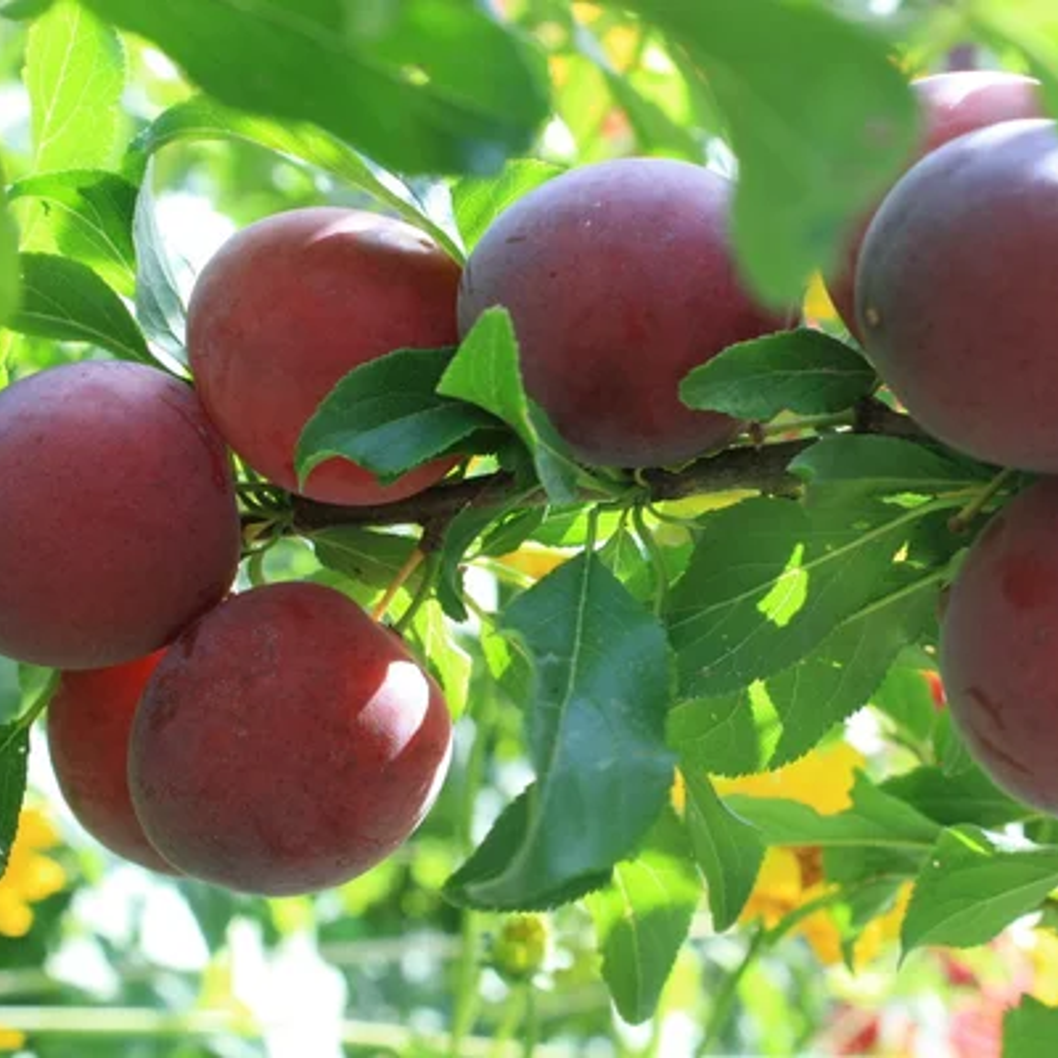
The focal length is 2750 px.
Input: dist the yellow blurred flower at pixel (805, 863) to the plum at pixel (1030, 308)? Use a full sentence.
Output: Measured point to point, the yellow blurred flower at pixel (805, 863) and the plum at pixel (1030, 308) are 30.5cm apart.
Input: camera to the yellow blurred flower at pixel (805, 863) distance pls
Use a full sentence.
Output: From the viewpoint of this photo, the yellow blurred flower at pixel (805, 863) is 64.9cm away.
Input: Tell me which of the green leaf at pixel (585, 731) and the bright green leaf at pixel (646, 919) sits nearer to the lens. Use a full sentence.
Output: In the depth comparison of the green leaf at pixel (585, 731) and the bright green leaf at pixel (646, 919), the closer one is the green leaf.
Input: How far does the plum at pixel (1030, 308) lie from the point of view of this shot? Use a full sentence.
Output: The plum at pixel (1030, 308) has a depth from the camera of 36.5cm.
Input: Between the spot at pixel (1024, 580) and the bright green leaf at pixel (646, 919), how far is it? Use a full sentence.
Output: The distance of the bright green leaf at pixel (646, 919) from the spot at pixel (1024, 580) is about 12.5cm.
Input: Is the spot at pixel (1024, 580) in excess of 60cm from the lens? (yes/no)
Output: No
Input: From the spot at pixel (1043, 514), how far is the green leaf at pixel (585, 731)? Use a full sentence.
Output: The 3D distance between the spot at pixel (1043, 514) and the green leaf at pixel (585, 731) comes to 7.4cm.
